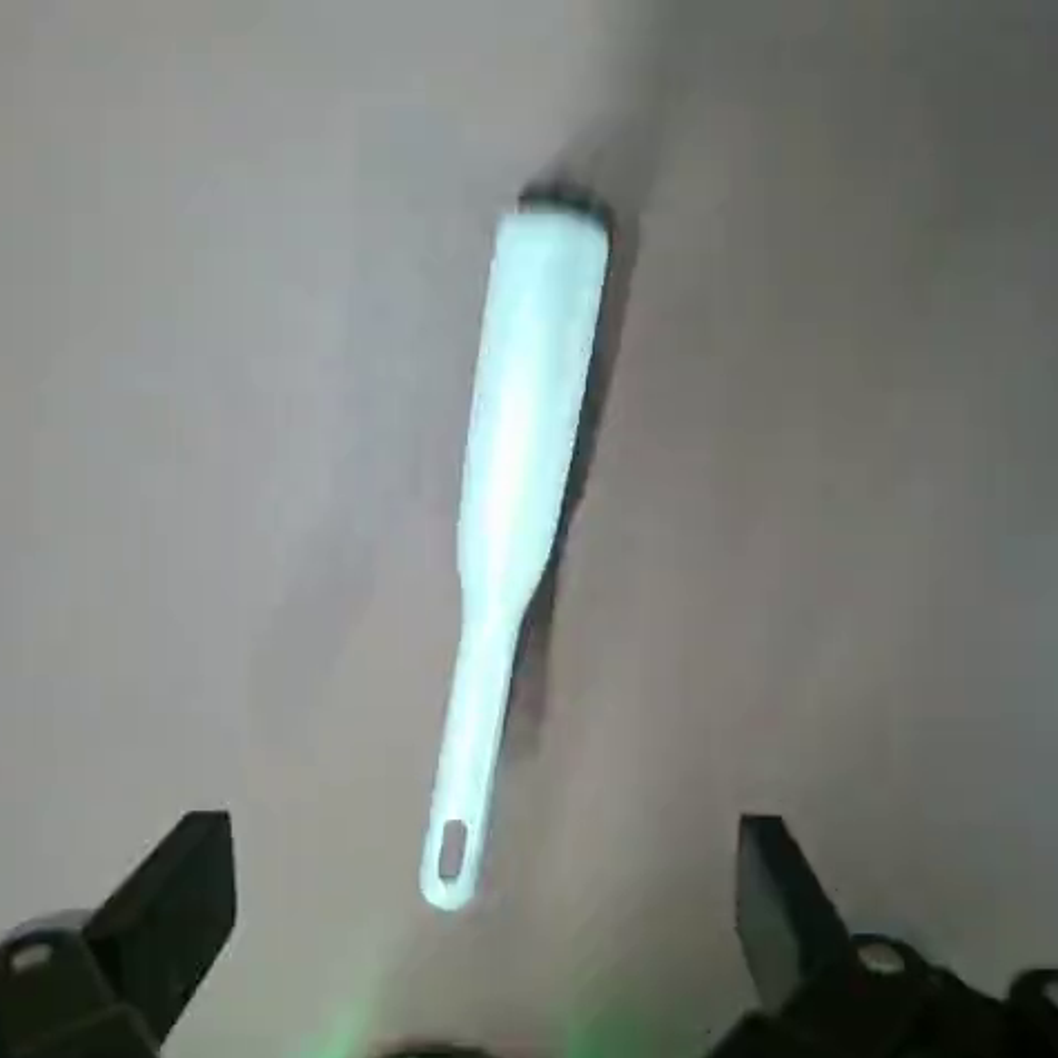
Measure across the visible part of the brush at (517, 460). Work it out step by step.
Actual size ≈ 27.8 cm
Endpoints: (445, 910), (559, 207)
Apparent size = √((559 - 445)² + (910 - 207)²) = 712 px
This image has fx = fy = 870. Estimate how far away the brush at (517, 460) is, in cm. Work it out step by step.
Distance = focal length × actual size / apparent size = 870 × 27.8 / 712 = 34.0 cm
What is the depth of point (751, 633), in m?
0.393
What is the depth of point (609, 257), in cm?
32.8
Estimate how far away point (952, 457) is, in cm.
35.5
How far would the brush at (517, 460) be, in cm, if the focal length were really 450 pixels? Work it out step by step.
Distance = focal length × actual size / apparent size = 450 × 27.8 / 712 = 17.6 cm
